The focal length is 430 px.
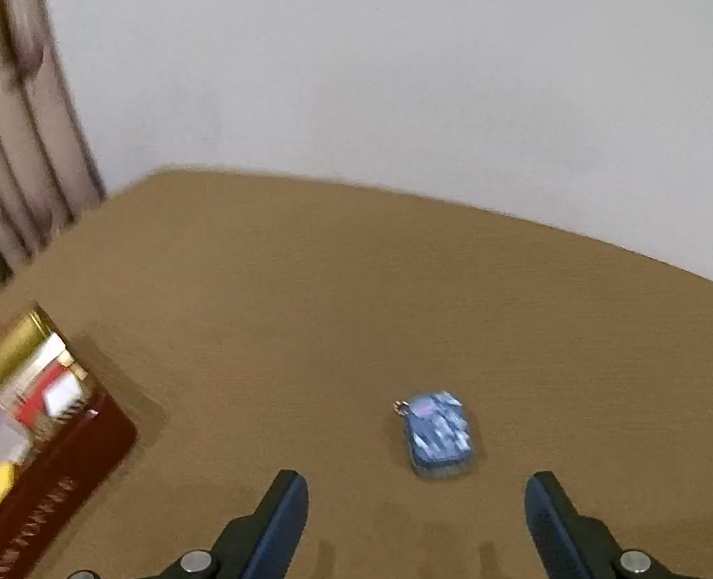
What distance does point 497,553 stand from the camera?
0.173m

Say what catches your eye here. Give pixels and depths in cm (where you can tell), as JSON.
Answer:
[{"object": "brown desk", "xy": [629, 368], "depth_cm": 24.4}, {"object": "small blue patterned case", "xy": [439, 435], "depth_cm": 20.2}, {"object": "dark red box", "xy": [31, 524]}]

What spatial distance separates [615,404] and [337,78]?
394 millimetres

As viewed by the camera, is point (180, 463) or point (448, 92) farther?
point (448, 92)

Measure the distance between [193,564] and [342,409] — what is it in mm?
184

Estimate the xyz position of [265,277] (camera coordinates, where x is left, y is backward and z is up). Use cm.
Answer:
(7.8, -36.2, 1.2)

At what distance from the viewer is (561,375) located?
24.9 cm

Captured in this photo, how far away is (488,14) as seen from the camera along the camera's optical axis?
0.963ft

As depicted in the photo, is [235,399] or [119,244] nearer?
[235,399]

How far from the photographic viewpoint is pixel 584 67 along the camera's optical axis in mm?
279

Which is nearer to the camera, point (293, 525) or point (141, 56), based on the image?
point (293, 525)

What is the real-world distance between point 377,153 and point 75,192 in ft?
2.396

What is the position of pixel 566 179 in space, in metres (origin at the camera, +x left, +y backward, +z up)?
(-0.189, -0.352, 0.110)

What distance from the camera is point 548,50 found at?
11.28 inches

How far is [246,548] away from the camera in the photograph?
3.02 inches

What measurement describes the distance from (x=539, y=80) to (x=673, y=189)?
0.151 meters

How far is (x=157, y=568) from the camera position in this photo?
0.182m

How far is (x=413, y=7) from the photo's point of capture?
1.055ft
